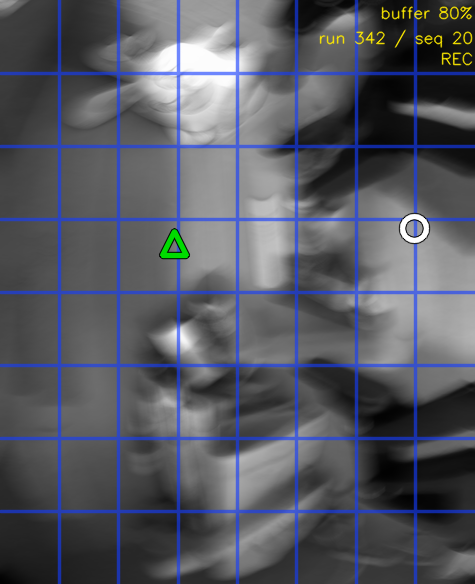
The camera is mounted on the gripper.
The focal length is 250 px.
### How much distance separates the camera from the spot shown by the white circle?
Roughly 17.6 centimetres

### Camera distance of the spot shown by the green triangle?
Roughly 34.9 centimetres

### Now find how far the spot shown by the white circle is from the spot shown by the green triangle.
Roughly 30.3 centimetres

